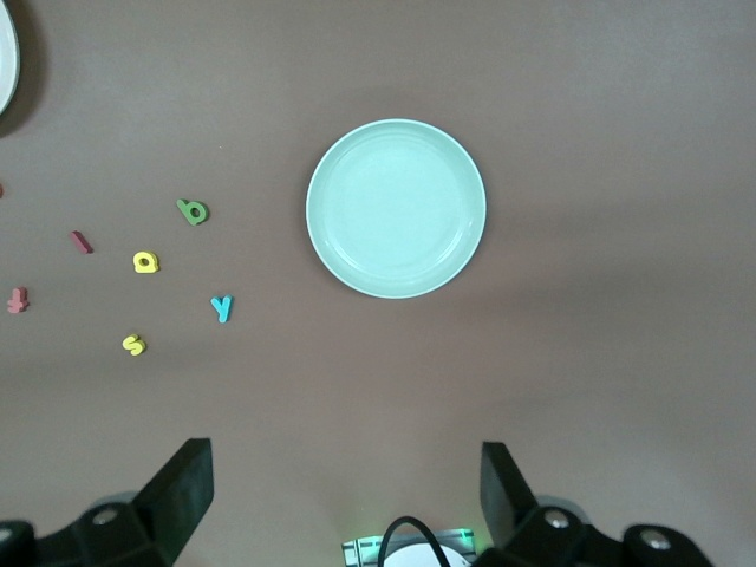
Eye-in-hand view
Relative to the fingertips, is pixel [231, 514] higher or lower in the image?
Lower.
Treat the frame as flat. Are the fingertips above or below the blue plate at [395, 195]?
Below.
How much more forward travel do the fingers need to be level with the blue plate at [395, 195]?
About 373 millimetres.
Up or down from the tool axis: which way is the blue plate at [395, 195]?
Up.
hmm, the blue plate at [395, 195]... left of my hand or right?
Right.
